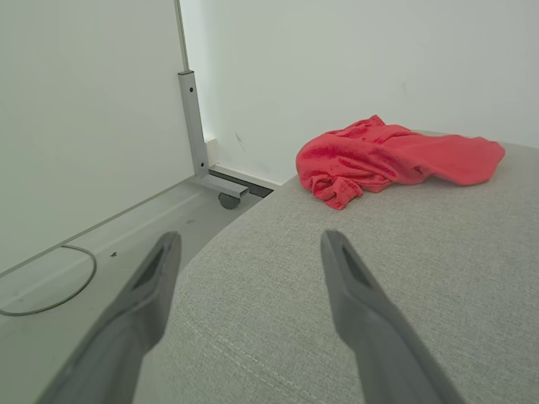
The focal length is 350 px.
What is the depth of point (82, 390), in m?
0.062
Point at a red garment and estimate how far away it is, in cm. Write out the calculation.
Position in the image: (369, 156)
Edges: (298, 173), (484, 138)
Size in pixels = sqrt((484 - 298)**2 + (173 - 138)**2) = 189 px
Physical size ~ 21.9 cm
Distance from the camera = focal length * physical size / size in pixels = 350 * 21.9 / 189 = 40.6 cm
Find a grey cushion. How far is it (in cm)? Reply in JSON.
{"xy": [537, 265], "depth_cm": 26.5}
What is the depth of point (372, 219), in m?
0.345
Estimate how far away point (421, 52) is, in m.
0.642
